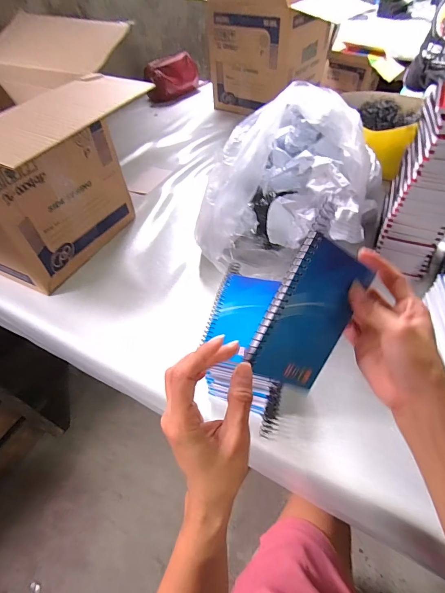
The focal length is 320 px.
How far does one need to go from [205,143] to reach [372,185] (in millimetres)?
536

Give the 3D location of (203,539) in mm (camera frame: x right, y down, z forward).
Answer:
(-14, 182, 240)

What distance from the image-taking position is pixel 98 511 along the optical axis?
100.6 centimetres

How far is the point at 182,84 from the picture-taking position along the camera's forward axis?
1.204 meters

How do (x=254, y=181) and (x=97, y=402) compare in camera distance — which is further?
(x=97, y=402)

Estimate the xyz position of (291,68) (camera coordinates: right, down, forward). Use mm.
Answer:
(201, -668, 937)

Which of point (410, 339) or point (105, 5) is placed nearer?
point (410, 339)

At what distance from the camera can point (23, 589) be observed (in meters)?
0.896

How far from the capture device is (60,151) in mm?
535

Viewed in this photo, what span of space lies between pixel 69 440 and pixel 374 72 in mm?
2272

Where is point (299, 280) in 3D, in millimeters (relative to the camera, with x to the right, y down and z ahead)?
(64, -13, 266)

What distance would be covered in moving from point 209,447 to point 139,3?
1600mm

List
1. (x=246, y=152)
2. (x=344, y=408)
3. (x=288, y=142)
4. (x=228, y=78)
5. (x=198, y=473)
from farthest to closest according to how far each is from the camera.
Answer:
(x=228, y=78)
(x=288, y=142)
(x=246, y=152)
(x=344, y=408)
(x=198, y=473)

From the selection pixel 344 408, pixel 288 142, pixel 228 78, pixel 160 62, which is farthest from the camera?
pixel 160 62

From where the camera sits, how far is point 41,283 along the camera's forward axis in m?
0.582

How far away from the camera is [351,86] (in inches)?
70.25

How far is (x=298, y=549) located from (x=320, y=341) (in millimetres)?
371

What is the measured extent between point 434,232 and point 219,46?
0.871 meters

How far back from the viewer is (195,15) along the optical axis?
1.427 metres

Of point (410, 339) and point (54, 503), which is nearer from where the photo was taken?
point (410, 339)

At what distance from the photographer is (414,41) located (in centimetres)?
180.8

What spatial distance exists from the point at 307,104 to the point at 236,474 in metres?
0.597

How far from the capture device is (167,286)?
626 millimetres
